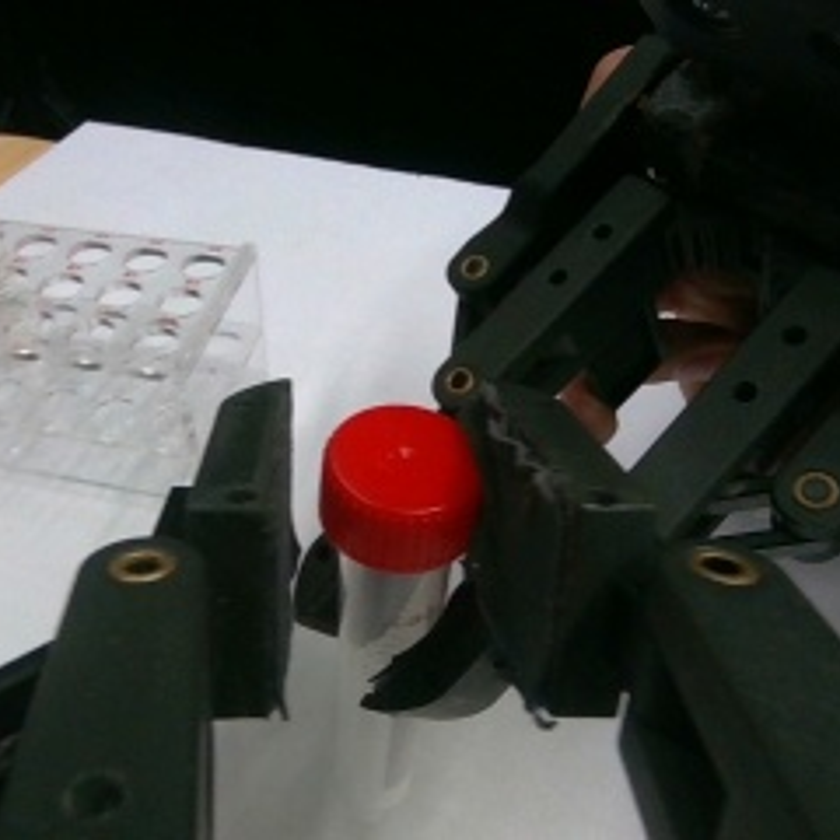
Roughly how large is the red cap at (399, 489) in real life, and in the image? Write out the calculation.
Physical size ≈ 2.2 cm
Edges: (399, 407), (399, 572)
Apparent size = 572 - 407 = 165 px
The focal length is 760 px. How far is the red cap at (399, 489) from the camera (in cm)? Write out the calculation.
Distance from the camera = focal length × physical size / apparent size = 760 × 2.2 / 165 = 10.1 cm
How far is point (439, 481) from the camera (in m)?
0.098
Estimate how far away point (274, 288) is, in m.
0.402
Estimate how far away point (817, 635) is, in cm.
6.0
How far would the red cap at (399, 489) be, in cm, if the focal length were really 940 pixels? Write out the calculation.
Distance from the camera = focal length × physical size / apparent size = 940 × 2.2 / 165 = 12.5 cm
